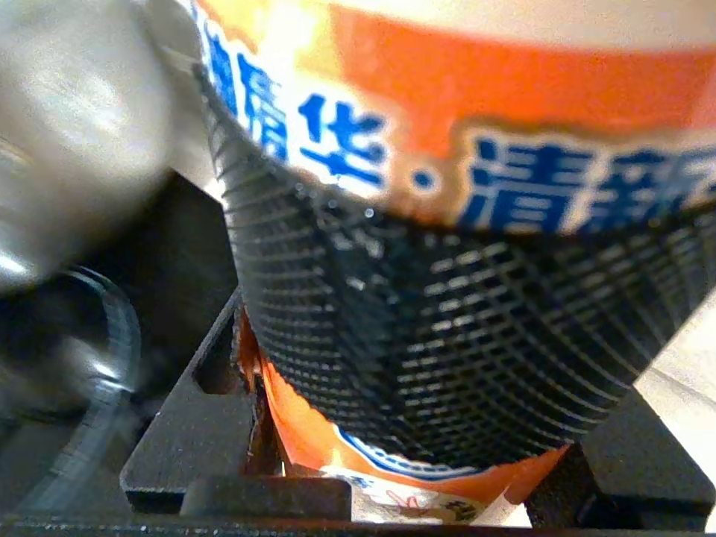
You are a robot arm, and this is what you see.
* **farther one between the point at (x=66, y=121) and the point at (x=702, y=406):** point at (x=66, y=121)
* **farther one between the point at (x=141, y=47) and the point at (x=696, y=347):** point at (x=141, y=47)
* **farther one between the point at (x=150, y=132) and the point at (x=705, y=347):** point at (x=150, y=132)
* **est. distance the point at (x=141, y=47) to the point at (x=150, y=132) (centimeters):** 5.0
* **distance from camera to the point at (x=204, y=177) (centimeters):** 34.9
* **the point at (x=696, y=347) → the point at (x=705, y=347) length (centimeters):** 0.3
